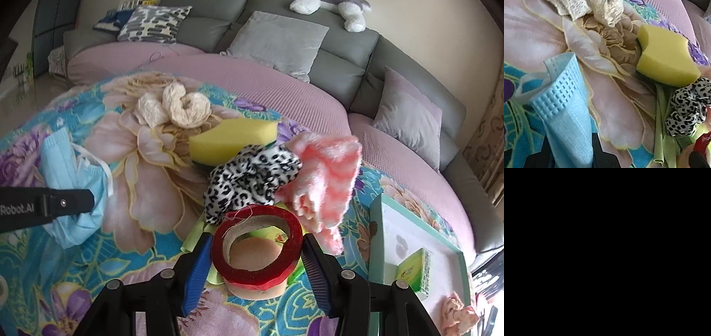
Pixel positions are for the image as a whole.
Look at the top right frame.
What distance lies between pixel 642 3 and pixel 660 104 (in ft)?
0.809

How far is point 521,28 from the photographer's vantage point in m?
0.166

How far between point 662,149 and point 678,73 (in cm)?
8.3

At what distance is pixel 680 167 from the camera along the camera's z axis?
0.182 metres

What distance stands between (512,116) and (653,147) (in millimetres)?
143

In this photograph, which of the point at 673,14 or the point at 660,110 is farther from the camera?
the point at 673,14

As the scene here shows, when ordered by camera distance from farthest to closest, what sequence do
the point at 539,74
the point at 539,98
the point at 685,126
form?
1. the point at 685,126
2. the point at 539,74
3. the point at 539,98

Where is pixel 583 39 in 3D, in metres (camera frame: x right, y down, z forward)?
(-0.026, -0.049, 0.204)

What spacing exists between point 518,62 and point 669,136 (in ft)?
0.572

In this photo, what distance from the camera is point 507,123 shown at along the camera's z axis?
0.396 feet

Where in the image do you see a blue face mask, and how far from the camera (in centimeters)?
(567, 107), 7.5 centimeters

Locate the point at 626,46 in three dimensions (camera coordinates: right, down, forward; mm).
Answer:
(26, -49, 245)

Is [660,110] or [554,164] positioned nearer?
[554,164]

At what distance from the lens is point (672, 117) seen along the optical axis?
18.7 centimetres

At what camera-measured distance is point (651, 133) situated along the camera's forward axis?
0.198 m

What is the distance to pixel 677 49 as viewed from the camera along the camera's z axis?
227mm

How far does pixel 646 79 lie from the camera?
23.3cm

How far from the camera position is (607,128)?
17.3cm
